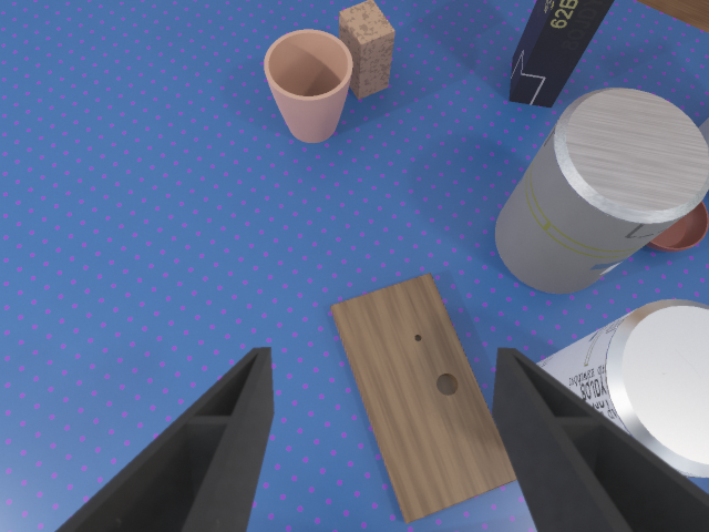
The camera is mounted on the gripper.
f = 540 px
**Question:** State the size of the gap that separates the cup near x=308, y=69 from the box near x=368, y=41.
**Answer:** about 0.011 m

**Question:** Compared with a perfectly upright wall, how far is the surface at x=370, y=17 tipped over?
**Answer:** about 90°

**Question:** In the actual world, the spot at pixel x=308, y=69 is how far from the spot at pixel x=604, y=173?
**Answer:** about 0.204 m

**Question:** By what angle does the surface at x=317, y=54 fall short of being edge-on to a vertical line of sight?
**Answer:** about 8°

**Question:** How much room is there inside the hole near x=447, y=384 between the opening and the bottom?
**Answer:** about 0.007 m

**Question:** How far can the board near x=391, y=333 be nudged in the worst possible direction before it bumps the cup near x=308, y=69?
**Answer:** about 0.113 m

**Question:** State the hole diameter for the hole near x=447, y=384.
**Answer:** about 0.012 m

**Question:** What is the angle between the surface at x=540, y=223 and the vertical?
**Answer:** about 0°

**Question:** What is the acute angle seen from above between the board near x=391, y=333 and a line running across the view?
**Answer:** about 71°

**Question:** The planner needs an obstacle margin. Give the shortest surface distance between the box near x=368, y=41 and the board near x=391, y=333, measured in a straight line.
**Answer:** about 0.141 m

